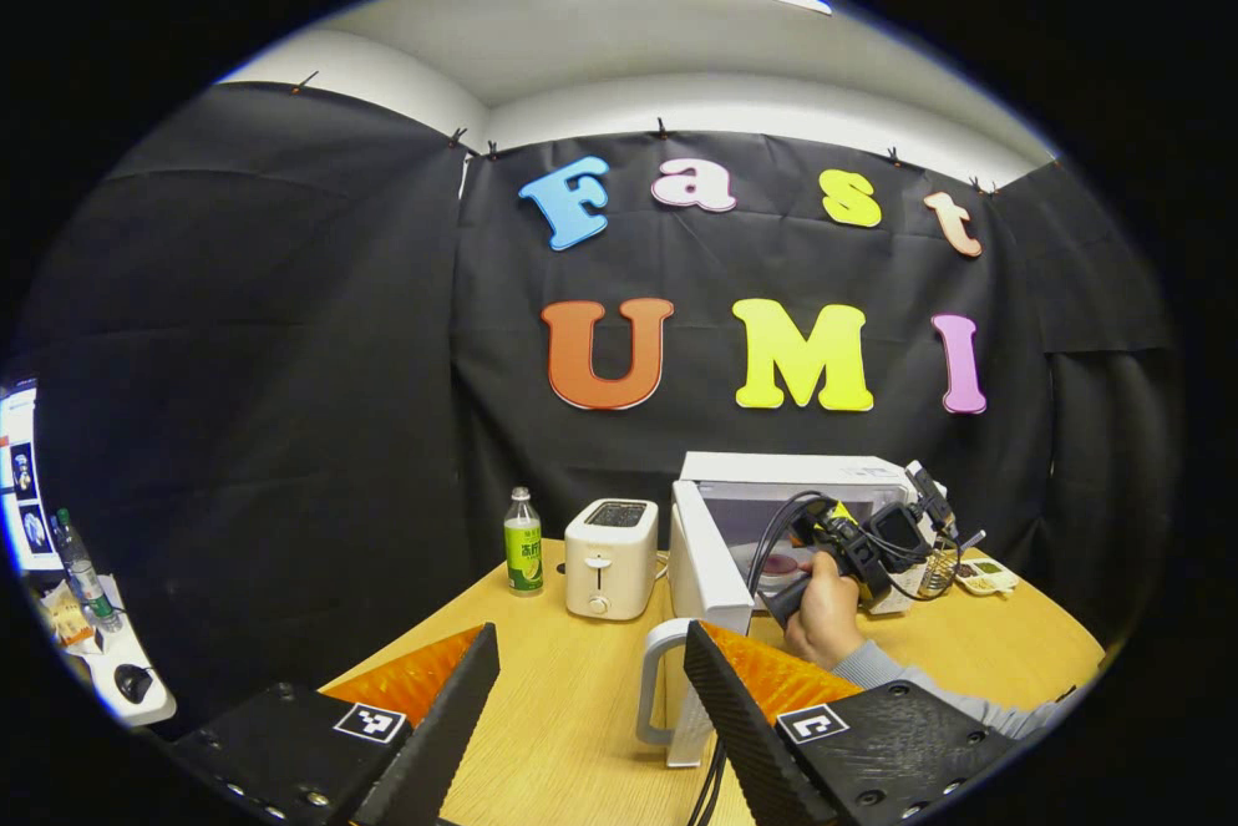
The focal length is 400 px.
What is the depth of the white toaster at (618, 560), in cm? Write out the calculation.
Actual size ≈ 13.1 cm
Opposite edges: (564, 559), (655, 561)
Size in the image = √((655 − 564)² + (561 − 559)²) = 91 px
Distance = focal length × actual size ÷ size in the image = 400 × 13.1 ÷ 91 = 57.6 cm
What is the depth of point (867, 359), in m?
0.788
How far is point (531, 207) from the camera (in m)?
0.902
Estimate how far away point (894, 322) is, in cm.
75.9
